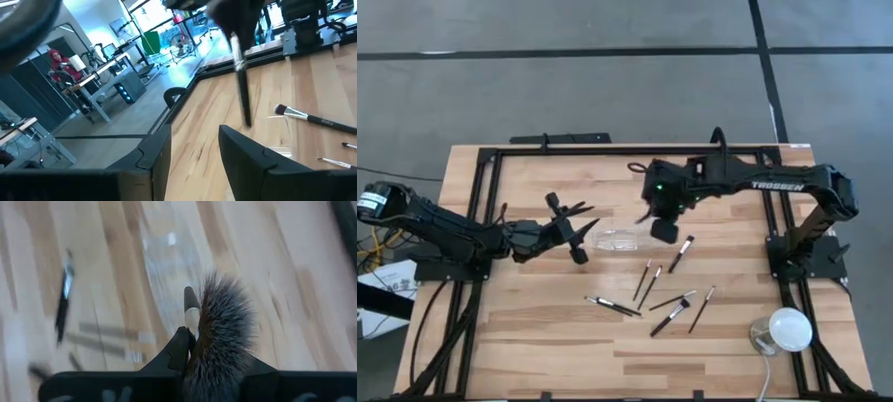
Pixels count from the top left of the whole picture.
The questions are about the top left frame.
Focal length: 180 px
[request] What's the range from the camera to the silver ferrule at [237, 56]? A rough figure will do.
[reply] 210 millimetres
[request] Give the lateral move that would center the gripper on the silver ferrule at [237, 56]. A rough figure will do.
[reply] 57 millimetres to the right
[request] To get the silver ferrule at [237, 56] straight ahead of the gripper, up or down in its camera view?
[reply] up
